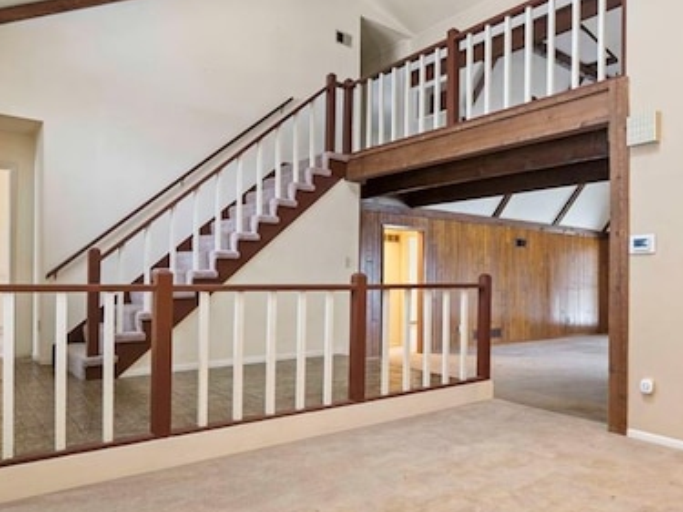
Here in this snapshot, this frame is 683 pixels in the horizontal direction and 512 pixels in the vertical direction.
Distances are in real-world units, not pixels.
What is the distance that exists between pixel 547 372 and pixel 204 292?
4395 millimetres

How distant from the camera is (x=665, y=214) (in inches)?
133

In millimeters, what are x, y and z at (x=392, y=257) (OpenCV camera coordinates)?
(878, 31, 9196)

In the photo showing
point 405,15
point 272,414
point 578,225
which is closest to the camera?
point 272,414

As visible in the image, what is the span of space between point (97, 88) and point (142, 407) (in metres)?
3.75

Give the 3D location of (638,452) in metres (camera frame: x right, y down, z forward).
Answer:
(1.81, 1.19, 3.21)

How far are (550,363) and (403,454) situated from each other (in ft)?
14.2

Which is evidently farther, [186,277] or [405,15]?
[405,15]

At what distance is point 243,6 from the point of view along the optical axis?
7.25 metres

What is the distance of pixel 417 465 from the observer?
10.2 ft

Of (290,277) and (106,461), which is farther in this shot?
(290,277)

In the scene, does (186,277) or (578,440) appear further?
(186,277)

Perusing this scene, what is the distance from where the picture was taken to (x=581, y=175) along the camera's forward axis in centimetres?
571

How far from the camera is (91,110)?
634 centimetres

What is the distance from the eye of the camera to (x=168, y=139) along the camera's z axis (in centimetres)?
677

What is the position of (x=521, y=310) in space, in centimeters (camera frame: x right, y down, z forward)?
(326, 98, 973)

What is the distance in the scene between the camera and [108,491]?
9.47 ft

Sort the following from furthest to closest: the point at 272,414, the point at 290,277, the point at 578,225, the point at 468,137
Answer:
1. the point at 578,225
2. the point at 290,277
3. the point at 468,137
4. the point at 272,414

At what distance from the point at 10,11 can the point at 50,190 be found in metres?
1.70

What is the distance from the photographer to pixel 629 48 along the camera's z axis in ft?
11.8

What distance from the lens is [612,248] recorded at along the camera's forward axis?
3685 millimetres

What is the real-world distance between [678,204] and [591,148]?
3.84ft

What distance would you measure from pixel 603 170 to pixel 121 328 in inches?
198
